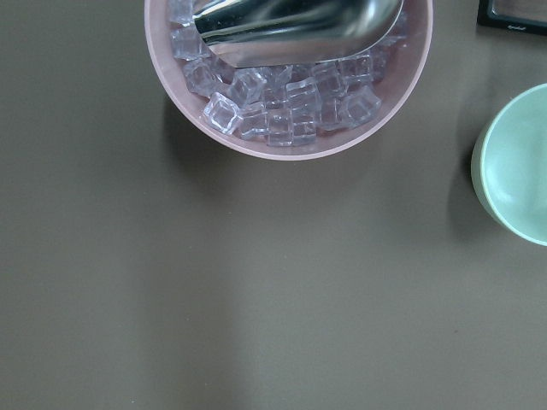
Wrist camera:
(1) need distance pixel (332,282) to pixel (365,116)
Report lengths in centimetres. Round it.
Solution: 16 centimetres
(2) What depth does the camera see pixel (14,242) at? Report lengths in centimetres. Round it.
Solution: 37 centimetres
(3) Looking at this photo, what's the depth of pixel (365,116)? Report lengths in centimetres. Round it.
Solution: 31 centimetres
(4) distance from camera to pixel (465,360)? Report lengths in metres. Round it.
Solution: 0.38 metres
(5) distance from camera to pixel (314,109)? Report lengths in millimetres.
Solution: 317 millimetres
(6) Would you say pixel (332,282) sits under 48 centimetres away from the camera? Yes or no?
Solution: Yes
